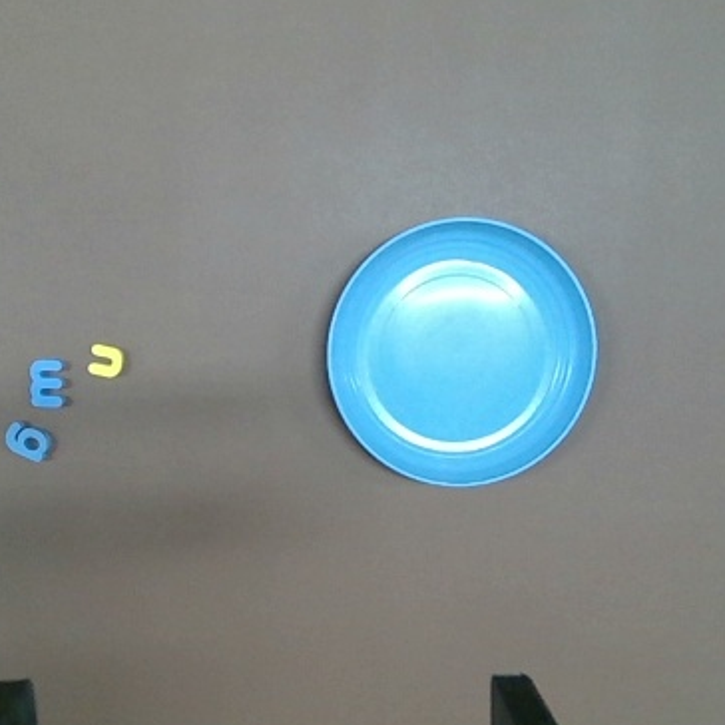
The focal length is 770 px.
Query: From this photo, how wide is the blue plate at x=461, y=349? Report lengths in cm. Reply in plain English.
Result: In reality, the blue plate at x=461, y=349 is 19.7cm wide.
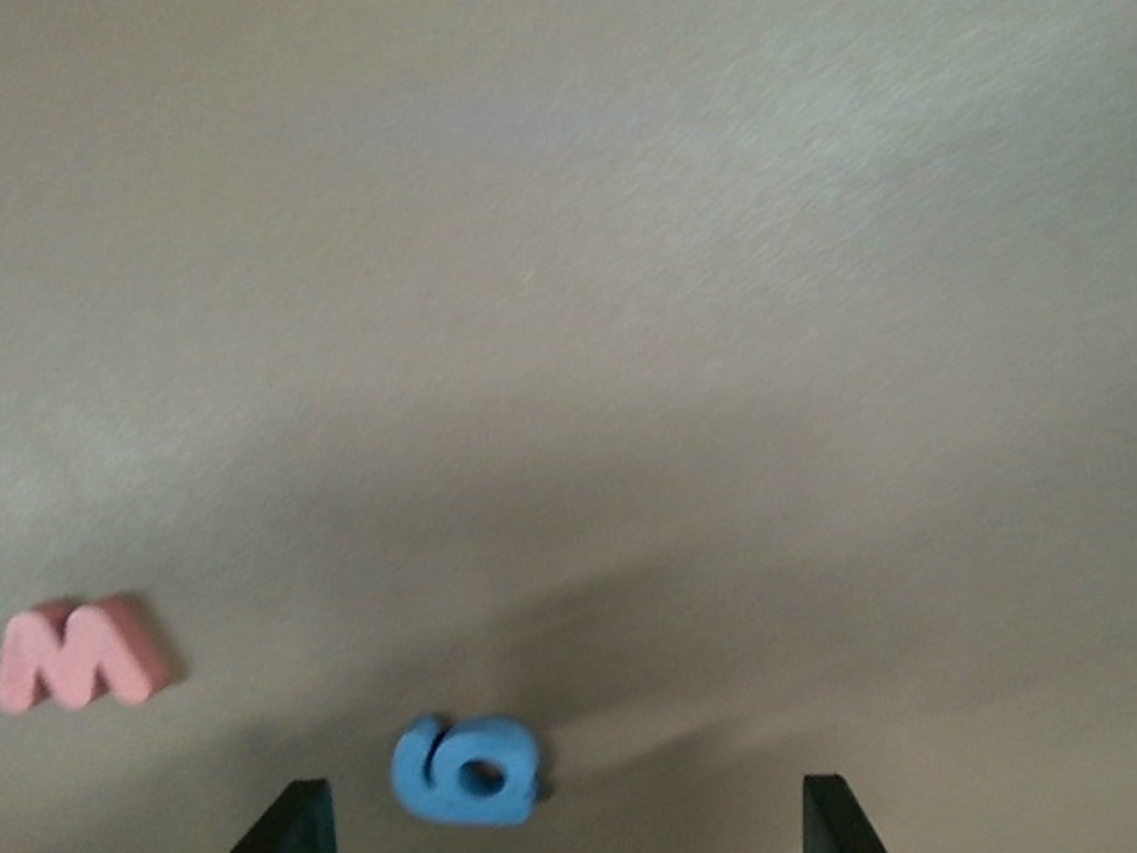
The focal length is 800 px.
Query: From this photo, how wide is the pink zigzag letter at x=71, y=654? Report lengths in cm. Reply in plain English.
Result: In reality, the pink zigzag letter at x=71, y=654 is 2.3cm wide.
